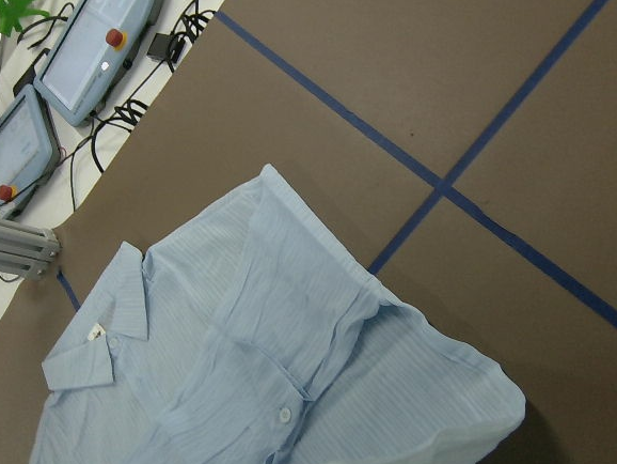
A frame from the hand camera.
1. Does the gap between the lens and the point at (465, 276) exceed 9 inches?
Yes.
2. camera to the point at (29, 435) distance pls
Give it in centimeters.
62.6
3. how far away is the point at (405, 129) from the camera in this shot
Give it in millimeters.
458
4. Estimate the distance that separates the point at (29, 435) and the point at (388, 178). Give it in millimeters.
556
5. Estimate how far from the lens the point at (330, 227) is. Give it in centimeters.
47.4
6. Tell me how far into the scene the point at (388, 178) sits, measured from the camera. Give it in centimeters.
45.4
